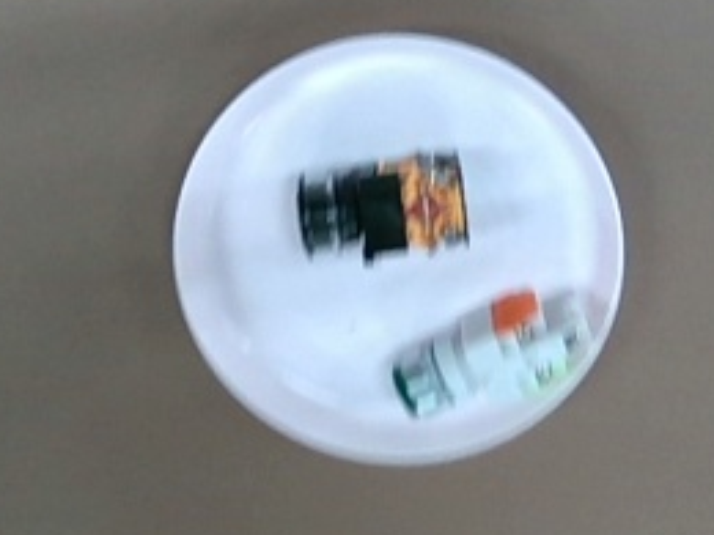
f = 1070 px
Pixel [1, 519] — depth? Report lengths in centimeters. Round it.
52 centimeters
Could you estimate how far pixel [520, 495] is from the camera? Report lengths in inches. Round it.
19 inches
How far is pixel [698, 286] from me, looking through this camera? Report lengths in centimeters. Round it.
45 centimeters
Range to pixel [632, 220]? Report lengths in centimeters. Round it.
44 centimeters
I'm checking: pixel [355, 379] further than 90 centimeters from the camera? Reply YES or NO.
NO
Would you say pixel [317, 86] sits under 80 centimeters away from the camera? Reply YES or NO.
YES
